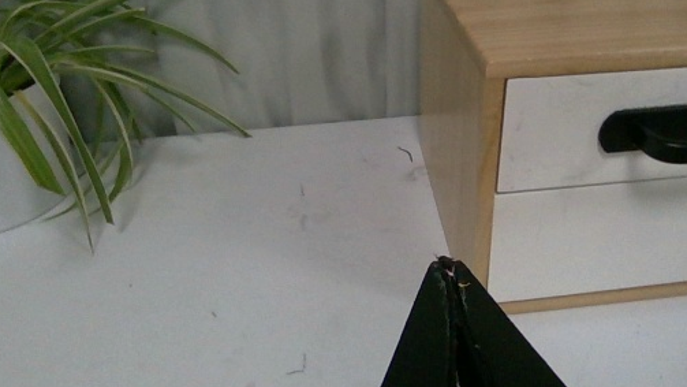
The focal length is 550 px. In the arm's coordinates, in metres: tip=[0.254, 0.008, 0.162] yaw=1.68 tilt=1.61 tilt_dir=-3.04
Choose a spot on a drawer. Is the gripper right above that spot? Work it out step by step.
Drawer: pixel (562, 129)
Going straight down, the gripper lands: below the image
Offset right in the image: about 0.101 m
Offset up in the image: about 0.213 m
Image right, in the arm's axes = (cos(yaw), sin(yaw)) = (cos(1.68), sin(1.68)) = (-0.109, 0.994)
Image up, in the arm's axes = (-sin(yaw), cos(yaw)) = (-0.994, -0.109)
Move = offset right * image right + offset up * image up = 0.101 * (-0.109, 0.994) + 0.213 * (-0.994, -0.109) = (-0.223, 0.077) m
Goal = tip + move = (0.254, 0.008) + (-0.223, 0.077) = (0.031, 0.085) m
Length of the move = sqrt((-0.223)^2 + 0.077^2) = 0.236 m
Lined up (within 0.02 m)? 0.236 >= 0.02, so no
